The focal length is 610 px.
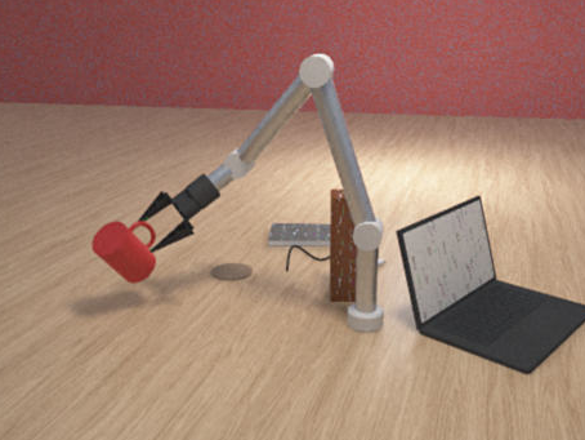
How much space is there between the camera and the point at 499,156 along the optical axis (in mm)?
2610

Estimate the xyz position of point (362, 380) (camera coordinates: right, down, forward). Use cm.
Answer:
(11.6, 26.4, 100.7)

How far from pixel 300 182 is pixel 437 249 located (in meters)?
1.079

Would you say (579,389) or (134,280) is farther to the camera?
(134,280)

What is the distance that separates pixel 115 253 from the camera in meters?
1.152

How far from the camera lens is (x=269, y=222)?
1.799 m

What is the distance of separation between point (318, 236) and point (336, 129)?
598 mm

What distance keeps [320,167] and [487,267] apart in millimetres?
1215

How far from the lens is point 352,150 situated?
1.081 metres

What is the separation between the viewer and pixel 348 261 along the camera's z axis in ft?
4.125

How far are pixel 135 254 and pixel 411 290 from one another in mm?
536

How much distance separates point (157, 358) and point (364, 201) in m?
0.462

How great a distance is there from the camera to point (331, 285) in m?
1.275

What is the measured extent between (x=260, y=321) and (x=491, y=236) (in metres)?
0.773

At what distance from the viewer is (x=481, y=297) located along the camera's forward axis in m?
1.275

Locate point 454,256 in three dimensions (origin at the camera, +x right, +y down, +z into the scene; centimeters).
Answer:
(32.9, 7.3, 124.9)

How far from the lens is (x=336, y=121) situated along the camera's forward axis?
106.1 cm

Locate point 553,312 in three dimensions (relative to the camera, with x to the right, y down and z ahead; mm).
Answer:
(511, 182, 1209)

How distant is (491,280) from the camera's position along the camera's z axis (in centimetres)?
134.8
